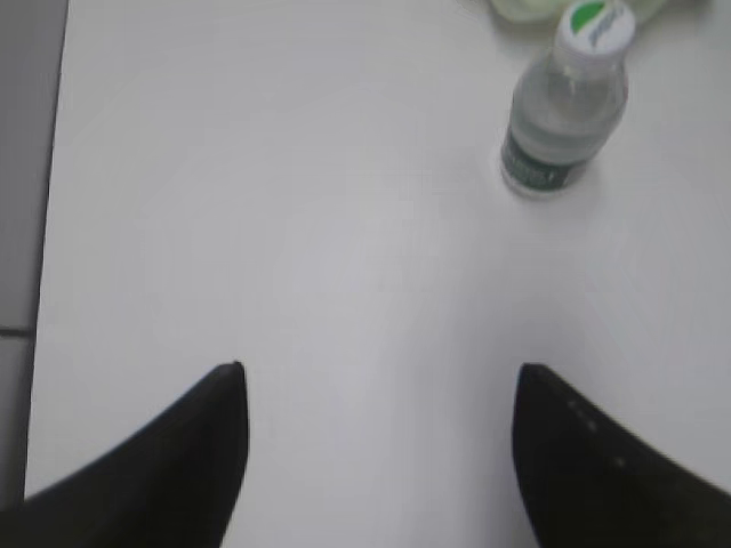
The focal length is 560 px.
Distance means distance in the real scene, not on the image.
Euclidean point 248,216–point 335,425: 17 centimeters
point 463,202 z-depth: 40 centimeters
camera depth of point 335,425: 39 centimeters
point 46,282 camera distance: 44 centimeters
